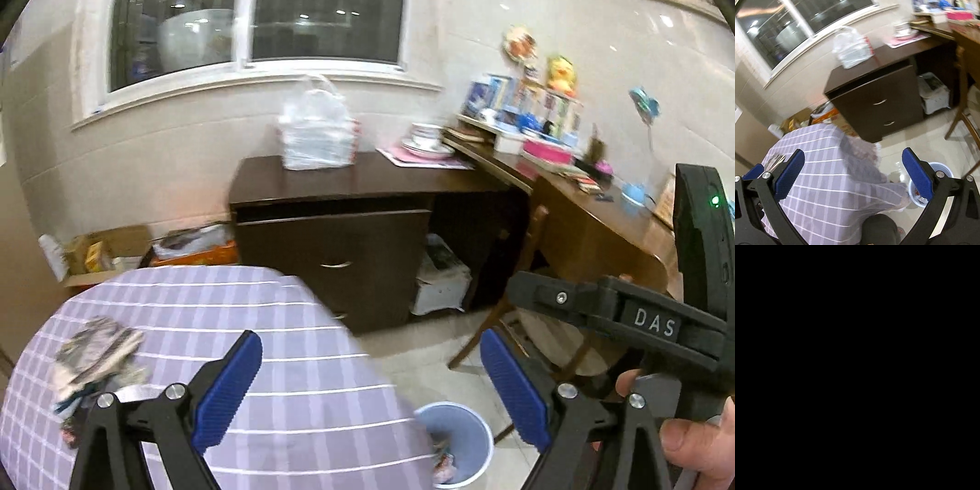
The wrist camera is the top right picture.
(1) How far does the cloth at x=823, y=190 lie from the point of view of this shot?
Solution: From the viewpoint of this photo, the cloth at x=823, y=190 is 23.7 centimeters away.
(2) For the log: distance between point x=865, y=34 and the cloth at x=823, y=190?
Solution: From point x=865, y=34 to the cloth at x=823, y=190 it is 104.3 centimeters.
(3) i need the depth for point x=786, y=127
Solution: Point x=786, y=127 lies at roughly 131.1 centimeters from the camera.
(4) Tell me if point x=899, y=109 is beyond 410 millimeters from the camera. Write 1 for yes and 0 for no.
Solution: 1
